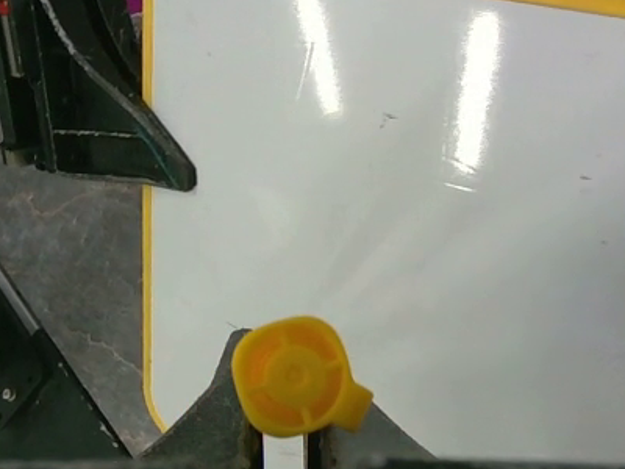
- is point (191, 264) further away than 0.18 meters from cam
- Yes.
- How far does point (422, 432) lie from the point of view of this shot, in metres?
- The camera is 0.251 meters from point (422, 432).
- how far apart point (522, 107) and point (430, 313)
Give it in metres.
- It comes to 0.084 meters.
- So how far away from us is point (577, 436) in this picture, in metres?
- Looks like 0.211 meters.
